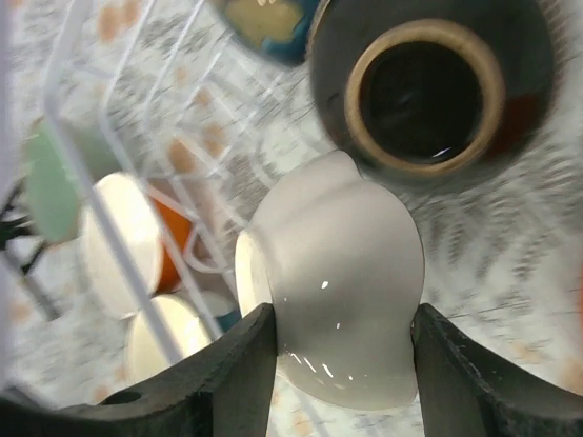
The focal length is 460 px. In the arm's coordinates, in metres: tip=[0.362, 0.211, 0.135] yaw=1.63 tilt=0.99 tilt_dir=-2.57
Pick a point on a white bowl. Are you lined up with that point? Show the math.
White bowl: pixel (344, 285)
Spot straight below the gripper: (345, 313)
Gap right in the image ≈ 0.007 m
Gap up in the image ≈ 0.011 m
Image right, in the arm's axes = (cos(yaw), sin(yaw)) = (cos(1.63), sin(1.63)) = (-0.059, 0.998)
Image up, in the arm's axes = (-sin(yaw), cos(yaw)) = (-0.998, -0.059)
Move = gap right · image right + gap up · image up = 0.007 · (-0.059, 0.998) + 0.011 · (-0.998, -0.059) = (-0.011, 0.006) m
New position = tip + move = (0.362, 0.211) + (-0.011, 0.006) = (0.351, 0.217) m
Distance to move = √((-0.011)² + 0.006²) = 0.013 m
Lined up (within 0.02 m)? 0.013 < 0.02, so yes
